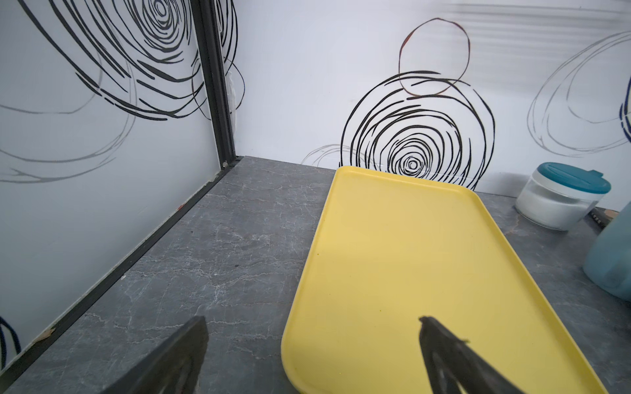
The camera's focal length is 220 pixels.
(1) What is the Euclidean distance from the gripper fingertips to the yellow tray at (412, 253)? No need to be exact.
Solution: approximately 249 mm
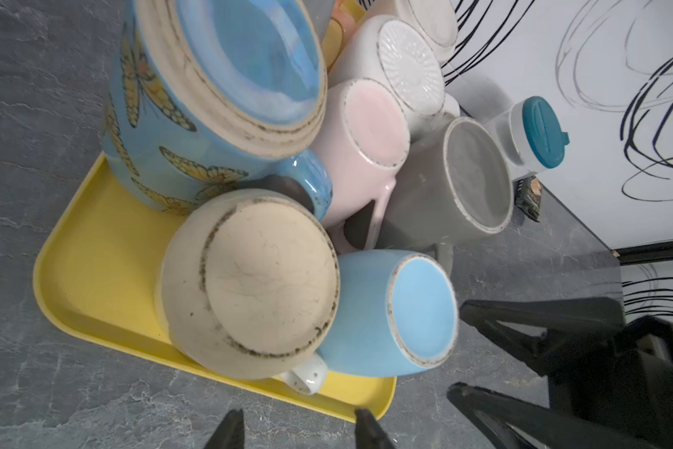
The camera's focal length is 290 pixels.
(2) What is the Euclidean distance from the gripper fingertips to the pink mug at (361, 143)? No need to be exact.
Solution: approximately 130 mm
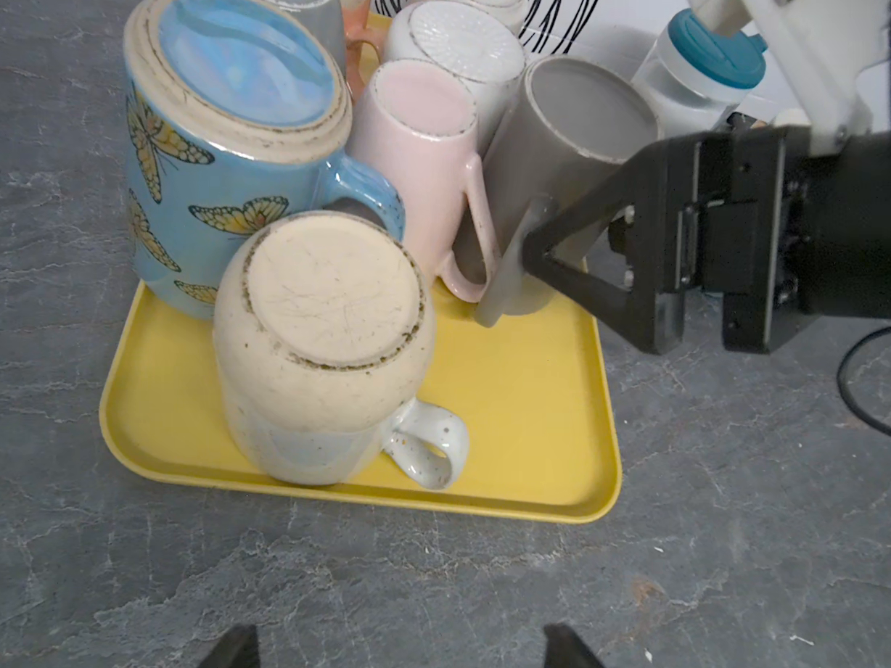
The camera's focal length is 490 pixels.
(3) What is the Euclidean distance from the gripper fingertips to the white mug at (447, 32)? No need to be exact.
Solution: approximately 302 mm
